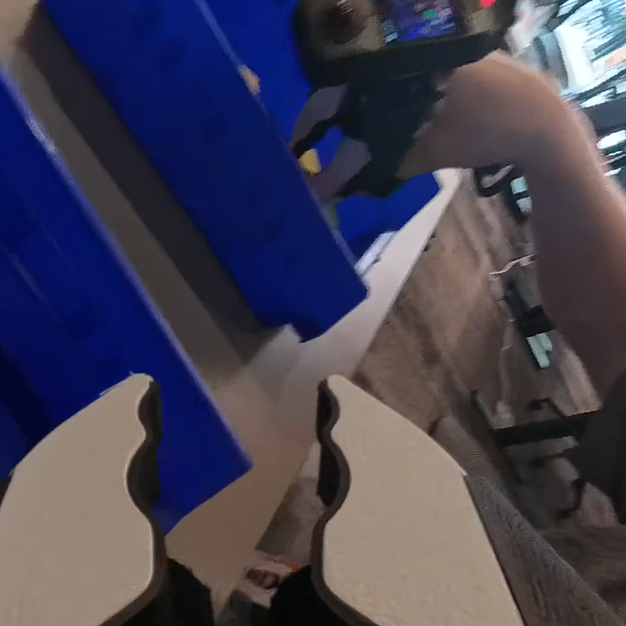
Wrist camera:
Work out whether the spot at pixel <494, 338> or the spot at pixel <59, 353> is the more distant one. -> the spot at pixel <494, 338>
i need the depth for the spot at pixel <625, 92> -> 510 centimeters
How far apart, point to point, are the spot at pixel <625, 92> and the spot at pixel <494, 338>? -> 324 centimeters
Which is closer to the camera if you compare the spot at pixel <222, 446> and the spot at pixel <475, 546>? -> the spot at pixel <475, 546>
